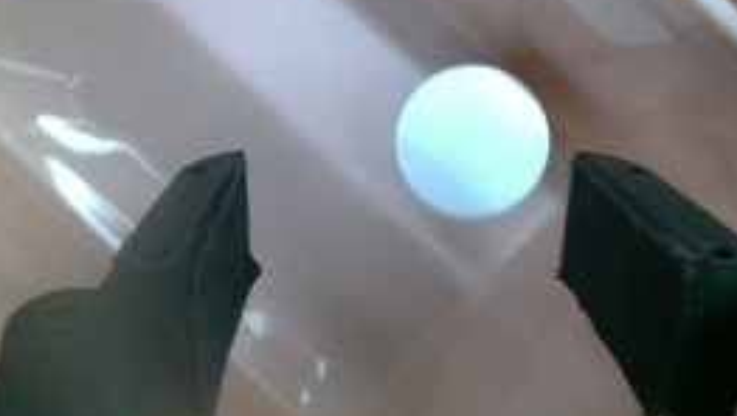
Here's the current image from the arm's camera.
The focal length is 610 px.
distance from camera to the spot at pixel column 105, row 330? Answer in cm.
I'd say 6.3 centimeters.
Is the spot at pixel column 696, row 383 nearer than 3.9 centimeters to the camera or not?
No
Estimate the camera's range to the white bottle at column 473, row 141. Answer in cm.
Approximately 15.9 centimeters.
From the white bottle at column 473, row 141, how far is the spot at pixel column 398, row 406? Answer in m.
It's about 0.115 meters.
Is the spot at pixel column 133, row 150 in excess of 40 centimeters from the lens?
No
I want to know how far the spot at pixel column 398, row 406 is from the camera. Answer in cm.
I'd estimate 23.0 centimeters.
